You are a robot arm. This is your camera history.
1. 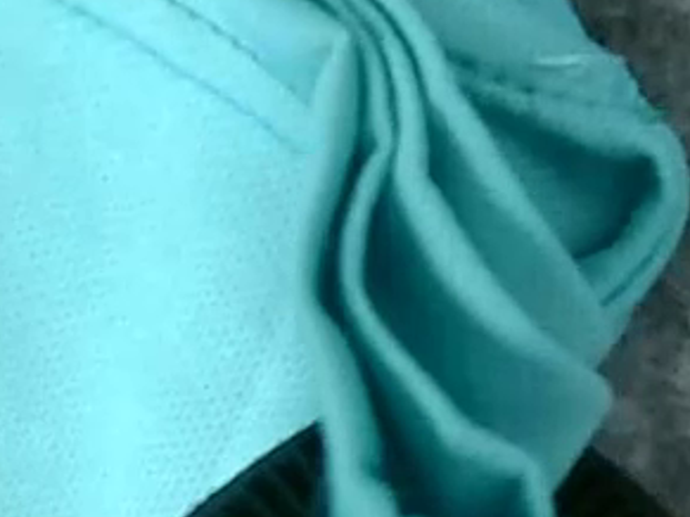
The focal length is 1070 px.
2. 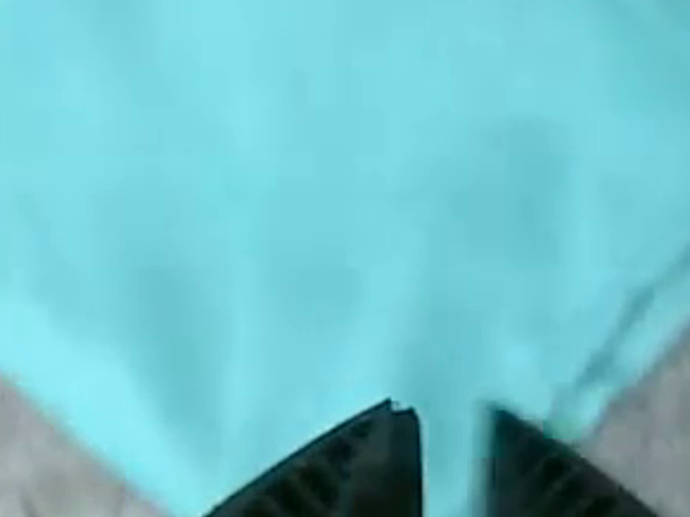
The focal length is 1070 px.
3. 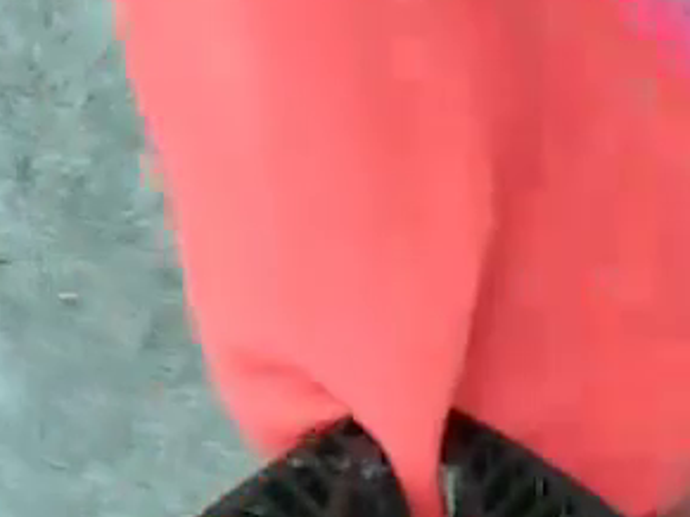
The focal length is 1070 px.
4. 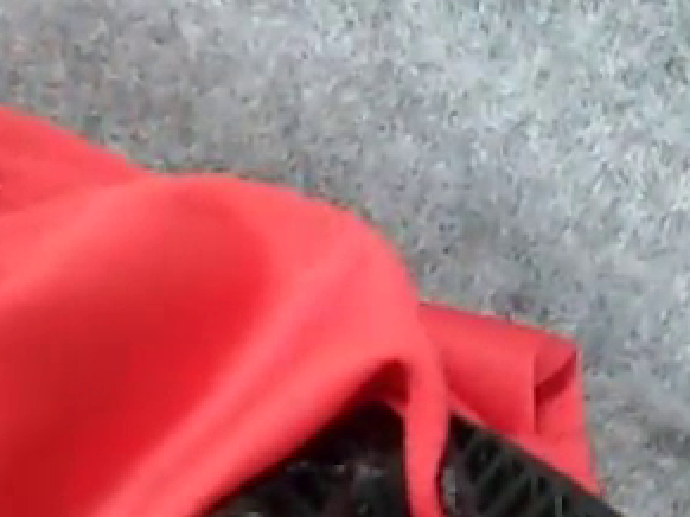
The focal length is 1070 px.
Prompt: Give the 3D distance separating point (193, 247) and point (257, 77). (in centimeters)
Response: 4.3 centimetres.

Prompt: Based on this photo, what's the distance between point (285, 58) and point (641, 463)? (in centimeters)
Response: 8.0 centimetres.

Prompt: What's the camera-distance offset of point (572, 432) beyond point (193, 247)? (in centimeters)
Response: 2.5 centimetres.

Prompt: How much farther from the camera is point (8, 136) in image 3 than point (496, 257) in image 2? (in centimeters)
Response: 5.5 centimetres.

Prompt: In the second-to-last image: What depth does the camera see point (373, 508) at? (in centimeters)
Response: 12.5 centimetres.

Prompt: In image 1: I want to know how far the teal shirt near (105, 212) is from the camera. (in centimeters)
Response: 13.8 centimetres.

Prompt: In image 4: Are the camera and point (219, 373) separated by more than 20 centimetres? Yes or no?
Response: No.

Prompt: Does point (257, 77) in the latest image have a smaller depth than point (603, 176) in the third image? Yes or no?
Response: Yes.

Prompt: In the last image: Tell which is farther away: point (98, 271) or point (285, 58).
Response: Point (285, 58).

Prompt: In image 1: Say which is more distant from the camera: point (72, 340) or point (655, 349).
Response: Point (72, 340).

